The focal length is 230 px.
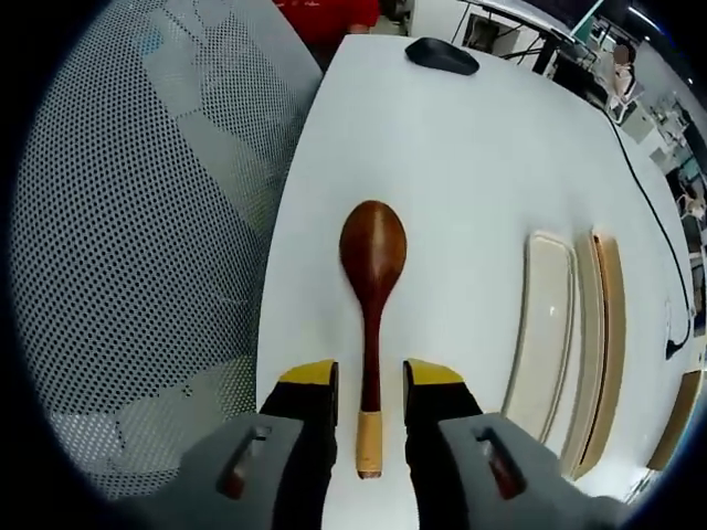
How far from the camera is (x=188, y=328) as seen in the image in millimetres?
109

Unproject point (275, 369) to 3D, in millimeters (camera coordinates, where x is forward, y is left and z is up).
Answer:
(125, 55, -68)

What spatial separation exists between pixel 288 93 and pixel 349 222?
0.169 m

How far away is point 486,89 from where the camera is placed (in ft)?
0.684

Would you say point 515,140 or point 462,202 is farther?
point 515,140

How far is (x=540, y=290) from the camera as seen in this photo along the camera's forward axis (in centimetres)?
13.6

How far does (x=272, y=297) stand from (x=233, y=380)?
70 mm

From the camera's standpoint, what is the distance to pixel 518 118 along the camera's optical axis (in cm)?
19.3

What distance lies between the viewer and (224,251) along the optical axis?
141 mm

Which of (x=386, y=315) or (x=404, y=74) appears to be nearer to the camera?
(x=386, y=315)

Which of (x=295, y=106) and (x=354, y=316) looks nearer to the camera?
(x=354, y=316)

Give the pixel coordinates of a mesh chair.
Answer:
(144,221)

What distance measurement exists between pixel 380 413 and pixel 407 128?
21.6 cm

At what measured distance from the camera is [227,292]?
14.1 cm

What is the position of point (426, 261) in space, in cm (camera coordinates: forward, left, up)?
(14.5, -3.9, -0.1)

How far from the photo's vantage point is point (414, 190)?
160 mm

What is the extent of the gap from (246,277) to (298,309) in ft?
0.175

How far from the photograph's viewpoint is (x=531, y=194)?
161 mm
